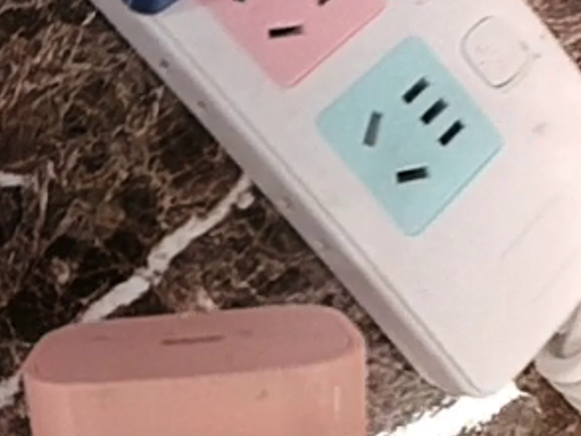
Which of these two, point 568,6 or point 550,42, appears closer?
point 550,42

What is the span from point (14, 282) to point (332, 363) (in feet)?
0.358

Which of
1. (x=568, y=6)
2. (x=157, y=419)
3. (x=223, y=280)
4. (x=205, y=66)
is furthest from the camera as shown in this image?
(x=568, y=6)

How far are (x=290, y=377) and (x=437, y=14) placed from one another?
10.7 cm

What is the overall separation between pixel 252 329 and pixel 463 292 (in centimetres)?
7.8

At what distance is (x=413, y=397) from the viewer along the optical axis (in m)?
0.179

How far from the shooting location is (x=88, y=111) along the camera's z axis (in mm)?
164

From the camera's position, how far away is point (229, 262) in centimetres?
17.0

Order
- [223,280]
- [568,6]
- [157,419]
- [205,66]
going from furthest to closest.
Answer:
[568,6]
[223,280]
[205,66]
[157,419]

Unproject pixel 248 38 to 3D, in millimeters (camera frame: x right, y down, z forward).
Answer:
(-9, -38, 142)

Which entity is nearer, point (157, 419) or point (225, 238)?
point (157, 419)

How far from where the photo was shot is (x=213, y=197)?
170mm

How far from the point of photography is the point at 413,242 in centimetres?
14.8

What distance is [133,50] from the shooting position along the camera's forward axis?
6.56 inches

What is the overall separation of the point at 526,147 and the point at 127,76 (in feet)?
0.327

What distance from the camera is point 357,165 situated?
14.6 centimetres

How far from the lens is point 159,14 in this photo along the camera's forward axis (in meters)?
0.139

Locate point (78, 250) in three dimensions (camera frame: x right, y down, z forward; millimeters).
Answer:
(-52, 8, 162)

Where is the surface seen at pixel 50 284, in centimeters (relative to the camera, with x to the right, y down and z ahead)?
(-5.9, 1.7, 16.0)

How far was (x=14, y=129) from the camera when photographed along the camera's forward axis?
6.27 inches

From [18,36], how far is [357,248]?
0.100m

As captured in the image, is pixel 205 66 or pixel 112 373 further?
pixel 205 66

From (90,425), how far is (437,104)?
109 mm
